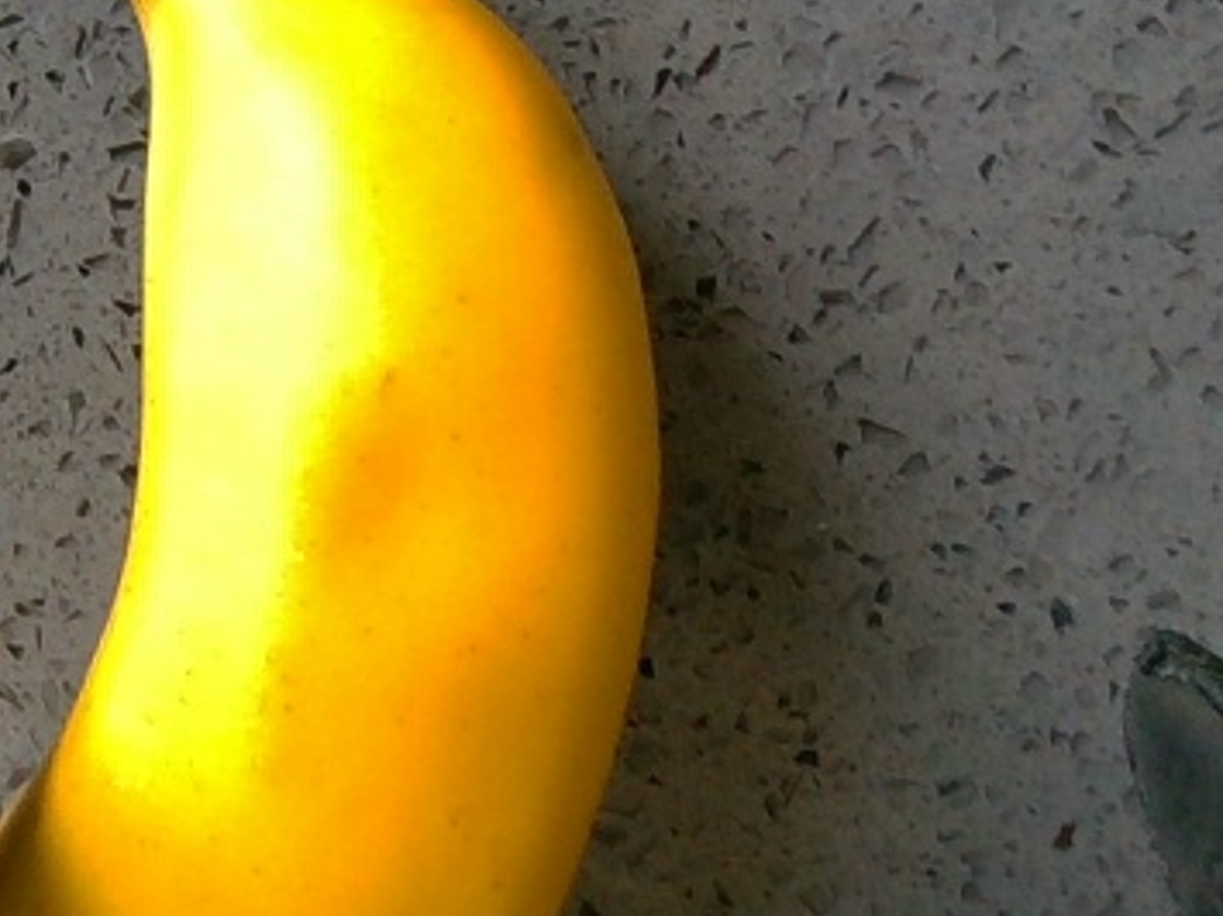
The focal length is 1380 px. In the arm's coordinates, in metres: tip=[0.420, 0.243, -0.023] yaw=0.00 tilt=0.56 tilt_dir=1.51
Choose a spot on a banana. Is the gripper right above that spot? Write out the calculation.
Banana: pixel (266, 897)
Spot straight below the gripper: (556, 668)
Error right in the picture ≈ -0.019 m
Error up in the picture ≈ -0.012 m
Picture right, in the arm's axes = (cos(yaw), sin(yaw)) = (cos(0.00), sin(0.00)) = (1.000, 0.000)
Picture up, in the arm's axes = (-sin(yaw), cos(yaw)) = (0.000, 1.000)
Move = error right × picture right + error up × picture up = -0.019 × (1.000, 0.000) + (-0.012) × (0.000, 1.000) = (-0.019, -0.012) m
New position = tip + move = (0.420, 0.243) + (-0.019, -0.012) = (0.401, 0.231) m
Distance to move = √((-0.019)² + (-0.012)²) = 0.022 m
Lined up (within 0.02 m)? 0.022 ≥ 0.02, so no
